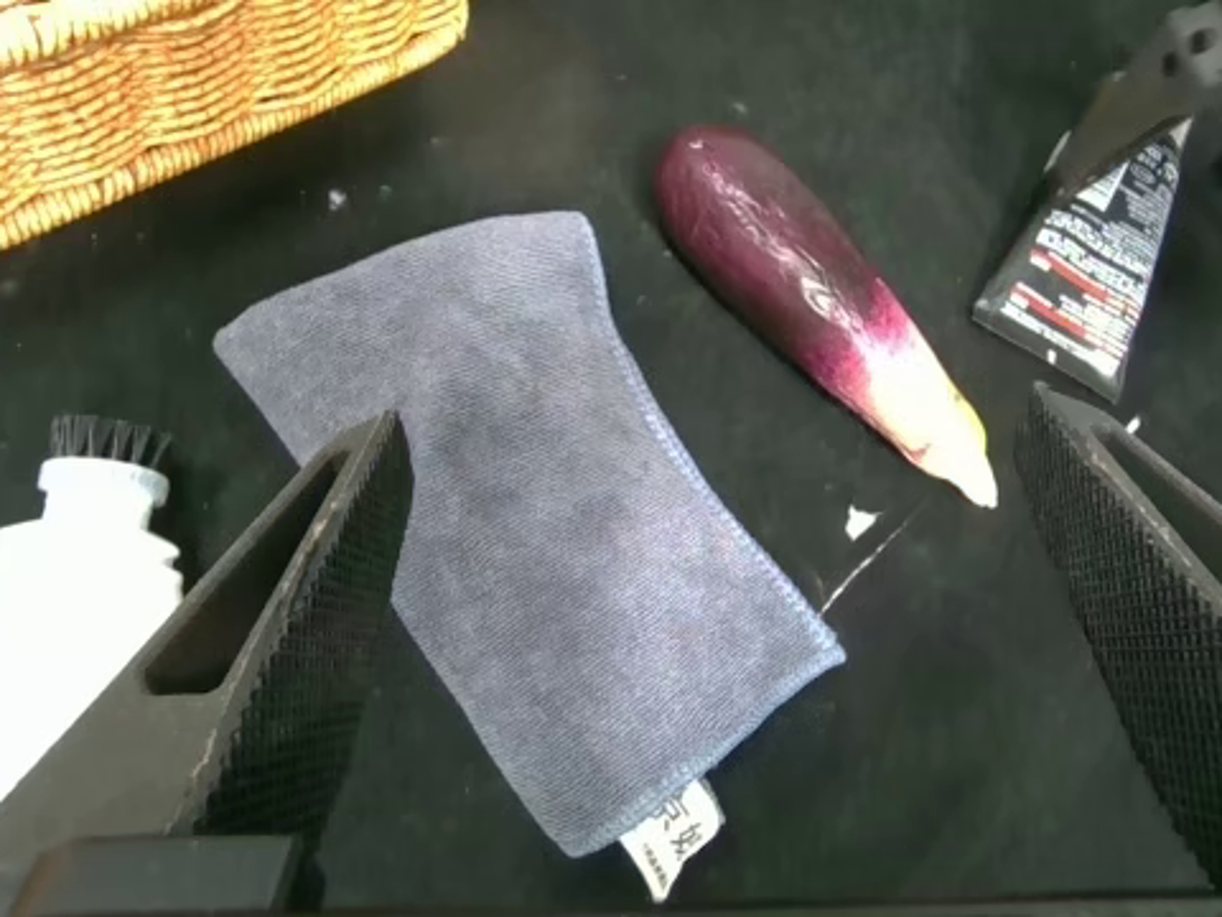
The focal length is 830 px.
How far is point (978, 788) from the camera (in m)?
0.269
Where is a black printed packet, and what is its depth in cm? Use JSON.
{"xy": [1093, 243], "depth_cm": 33.2}
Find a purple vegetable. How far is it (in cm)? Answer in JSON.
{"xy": [815, 304], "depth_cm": 27.2}
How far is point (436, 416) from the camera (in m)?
0.218
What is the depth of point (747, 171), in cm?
27.3
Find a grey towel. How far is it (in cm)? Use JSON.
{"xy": [484, 510], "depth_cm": 22.0}
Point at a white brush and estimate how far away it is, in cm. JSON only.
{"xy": [64, 599], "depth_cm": 18.0}
